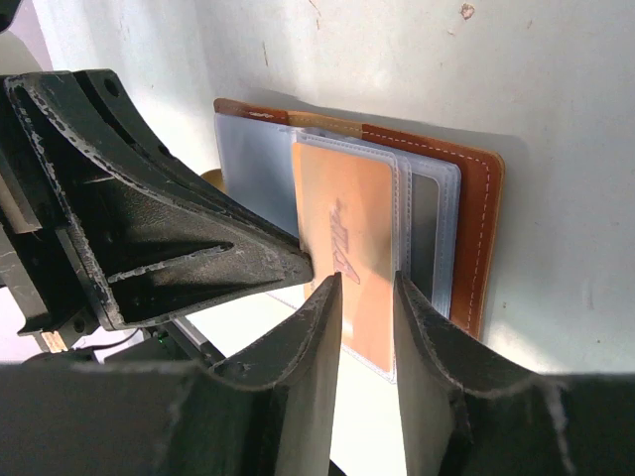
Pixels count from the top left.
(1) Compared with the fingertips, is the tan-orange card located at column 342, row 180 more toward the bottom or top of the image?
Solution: Top.
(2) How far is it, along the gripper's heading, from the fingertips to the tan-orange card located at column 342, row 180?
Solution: 34 mm.
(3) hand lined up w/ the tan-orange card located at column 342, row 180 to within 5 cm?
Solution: Yes
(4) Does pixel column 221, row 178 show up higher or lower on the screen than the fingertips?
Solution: Higher.
